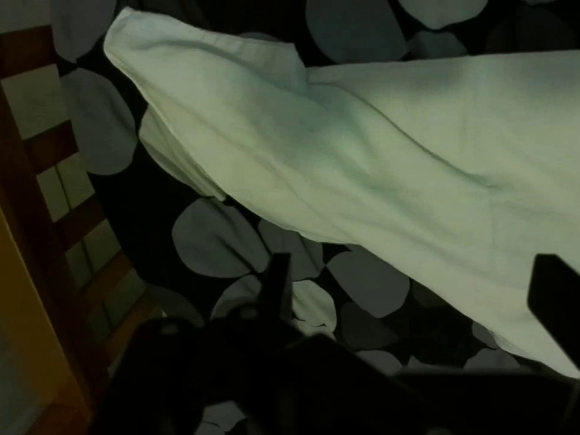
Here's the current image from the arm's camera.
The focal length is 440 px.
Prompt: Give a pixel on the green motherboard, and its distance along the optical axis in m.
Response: The camera can't see the green motherboard from here.

